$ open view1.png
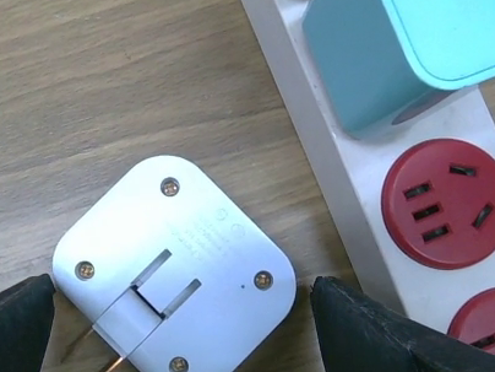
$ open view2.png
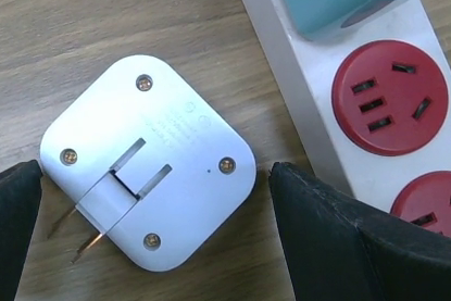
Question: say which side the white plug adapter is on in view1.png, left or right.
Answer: left

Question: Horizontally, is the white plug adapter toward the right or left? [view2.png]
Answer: left

